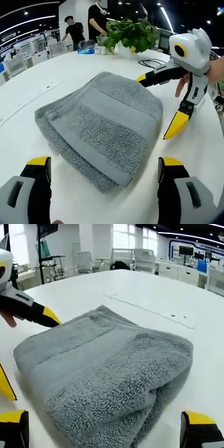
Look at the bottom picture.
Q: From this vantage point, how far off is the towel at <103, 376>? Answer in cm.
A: 11.5
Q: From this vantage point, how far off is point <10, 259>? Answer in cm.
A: 11.9
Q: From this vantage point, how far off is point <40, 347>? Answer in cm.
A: 16.1
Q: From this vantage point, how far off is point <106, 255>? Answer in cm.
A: 400.2
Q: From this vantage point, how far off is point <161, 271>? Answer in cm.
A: 240.8
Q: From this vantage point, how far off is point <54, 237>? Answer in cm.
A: 341.0
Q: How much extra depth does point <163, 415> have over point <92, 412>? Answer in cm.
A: 4.6
